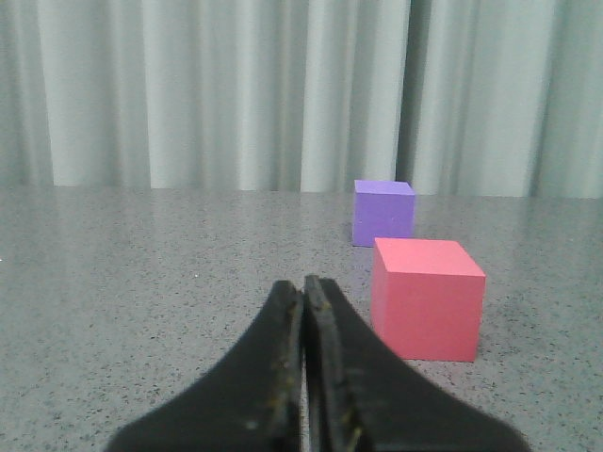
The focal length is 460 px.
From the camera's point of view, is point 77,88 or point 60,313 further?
point 77,88

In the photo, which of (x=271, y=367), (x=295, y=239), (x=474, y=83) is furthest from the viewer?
(x=474, y=83)

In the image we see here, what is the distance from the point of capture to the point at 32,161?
723 millimetres

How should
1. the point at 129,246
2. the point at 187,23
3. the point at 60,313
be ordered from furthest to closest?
the point at 187,23 → the point at 129,246 → the point at 60,313

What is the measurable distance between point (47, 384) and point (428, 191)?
1.944 ft

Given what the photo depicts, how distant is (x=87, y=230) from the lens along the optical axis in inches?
20.44

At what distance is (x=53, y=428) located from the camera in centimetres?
23.3

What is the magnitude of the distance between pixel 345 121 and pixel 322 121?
0.126 ft

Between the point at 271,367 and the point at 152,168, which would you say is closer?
the point at 271,367

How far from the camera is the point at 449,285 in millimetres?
283

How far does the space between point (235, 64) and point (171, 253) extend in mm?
337

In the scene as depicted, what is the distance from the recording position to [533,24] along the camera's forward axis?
66.6cm

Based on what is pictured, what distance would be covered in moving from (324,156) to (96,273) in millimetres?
395

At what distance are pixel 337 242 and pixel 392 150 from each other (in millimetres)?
261

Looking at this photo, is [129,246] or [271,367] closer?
[271,367]

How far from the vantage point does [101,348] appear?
30.0 cm

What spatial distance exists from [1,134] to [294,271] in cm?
55.1

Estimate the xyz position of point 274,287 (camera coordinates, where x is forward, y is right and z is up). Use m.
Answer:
(0.106, -0.006, -0.019)

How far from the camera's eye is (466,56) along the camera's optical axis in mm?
701

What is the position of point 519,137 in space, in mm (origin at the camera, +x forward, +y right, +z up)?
(710, 331, 102)

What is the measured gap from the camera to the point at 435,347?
11.64 inches

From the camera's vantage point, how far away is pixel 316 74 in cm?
67.1

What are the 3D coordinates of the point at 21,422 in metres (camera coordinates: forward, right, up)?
(0.236, -0.143, -0.111)
